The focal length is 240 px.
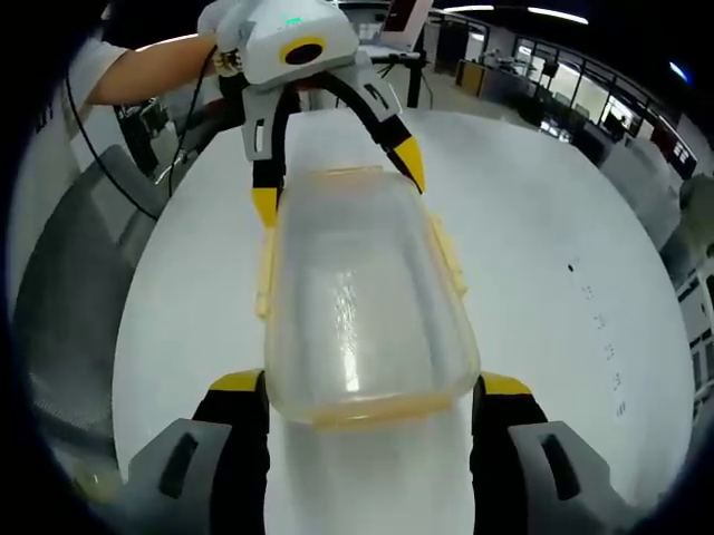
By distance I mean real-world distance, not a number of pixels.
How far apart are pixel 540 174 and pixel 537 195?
0.344ft

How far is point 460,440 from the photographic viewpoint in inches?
5.34

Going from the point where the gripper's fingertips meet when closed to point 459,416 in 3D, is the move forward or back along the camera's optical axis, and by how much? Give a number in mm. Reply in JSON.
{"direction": "forward", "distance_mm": 20}

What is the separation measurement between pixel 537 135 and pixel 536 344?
716mm

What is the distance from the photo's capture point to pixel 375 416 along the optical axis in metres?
0.097

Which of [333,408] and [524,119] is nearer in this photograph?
[333,408]

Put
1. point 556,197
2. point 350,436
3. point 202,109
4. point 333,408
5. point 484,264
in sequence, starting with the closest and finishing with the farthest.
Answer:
point 333,408 < point 350,436 < point 484,264 < point 556,197 < point 202,109

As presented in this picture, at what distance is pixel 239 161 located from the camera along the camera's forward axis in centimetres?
34.0

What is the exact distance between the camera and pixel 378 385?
108 mm

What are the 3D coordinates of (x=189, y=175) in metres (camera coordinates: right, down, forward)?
(-0.340, -0.183, 0.331)

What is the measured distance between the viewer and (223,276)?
212mm

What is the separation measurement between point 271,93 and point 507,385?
0.756ft

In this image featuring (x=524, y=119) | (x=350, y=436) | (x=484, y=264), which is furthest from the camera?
(x=524, y=119)

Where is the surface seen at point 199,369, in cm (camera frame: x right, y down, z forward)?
(-15.0, 8.9, 15.9)

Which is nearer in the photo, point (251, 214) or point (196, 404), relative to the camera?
point (196, 404)

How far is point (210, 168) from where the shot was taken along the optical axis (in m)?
0.335

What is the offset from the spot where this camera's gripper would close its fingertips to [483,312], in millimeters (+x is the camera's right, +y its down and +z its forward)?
(96, -17, 68)

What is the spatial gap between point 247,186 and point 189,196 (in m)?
0.118

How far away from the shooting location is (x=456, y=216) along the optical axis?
0.263 meters

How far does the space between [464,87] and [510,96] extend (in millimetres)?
1007

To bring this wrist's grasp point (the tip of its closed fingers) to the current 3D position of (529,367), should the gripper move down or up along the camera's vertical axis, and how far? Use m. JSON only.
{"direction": "down", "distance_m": 0.033}

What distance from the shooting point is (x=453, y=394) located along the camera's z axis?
0.097 m

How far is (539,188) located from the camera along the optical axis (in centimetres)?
32.0

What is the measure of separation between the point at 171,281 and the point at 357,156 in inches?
12.25

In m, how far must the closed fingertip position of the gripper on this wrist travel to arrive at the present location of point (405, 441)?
0.073

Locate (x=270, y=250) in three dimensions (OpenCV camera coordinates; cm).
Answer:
(-6.2, -1.3, 14.4)

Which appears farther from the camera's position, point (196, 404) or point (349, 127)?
point (349, 127)
